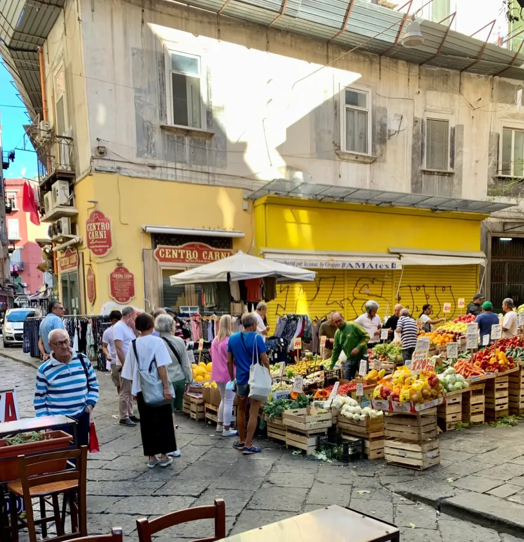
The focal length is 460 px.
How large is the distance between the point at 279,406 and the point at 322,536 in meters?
3.95

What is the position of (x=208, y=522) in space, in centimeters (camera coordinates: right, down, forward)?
(-47, 219, 401)

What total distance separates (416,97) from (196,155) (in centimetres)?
804

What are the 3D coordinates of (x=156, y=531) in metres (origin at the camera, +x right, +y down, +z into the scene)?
(-0.47, 1.15, 2.04)

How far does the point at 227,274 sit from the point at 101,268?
12.3 feet

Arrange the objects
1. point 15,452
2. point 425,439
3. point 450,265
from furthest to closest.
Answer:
point 450,265 → point 425,439 → point 15,452

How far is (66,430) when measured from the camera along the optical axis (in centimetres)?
384

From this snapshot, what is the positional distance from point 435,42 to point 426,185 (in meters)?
4.40

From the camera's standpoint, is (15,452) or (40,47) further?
(40,47)

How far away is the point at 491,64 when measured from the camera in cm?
1557

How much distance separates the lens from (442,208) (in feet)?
50.1

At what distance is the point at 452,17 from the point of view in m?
14.3

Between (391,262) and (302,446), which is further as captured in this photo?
(391,262)

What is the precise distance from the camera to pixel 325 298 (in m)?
13.7

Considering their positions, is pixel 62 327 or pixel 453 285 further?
pixel 453 285

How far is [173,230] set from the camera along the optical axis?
11453 millimetres

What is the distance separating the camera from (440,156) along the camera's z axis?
51.5 feet

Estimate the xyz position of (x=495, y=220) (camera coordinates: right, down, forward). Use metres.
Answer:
(8.53, -1.85, 16.81)

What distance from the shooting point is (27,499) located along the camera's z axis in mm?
2846

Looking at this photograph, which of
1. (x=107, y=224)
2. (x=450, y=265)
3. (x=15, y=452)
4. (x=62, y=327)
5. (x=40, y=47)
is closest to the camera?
(x=15, y=452)

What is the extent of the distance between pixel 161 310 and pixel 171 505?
4243 mm

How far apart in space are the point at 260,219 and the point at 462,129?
27.6 ft

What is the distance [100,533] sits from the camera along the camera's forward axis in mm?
3699
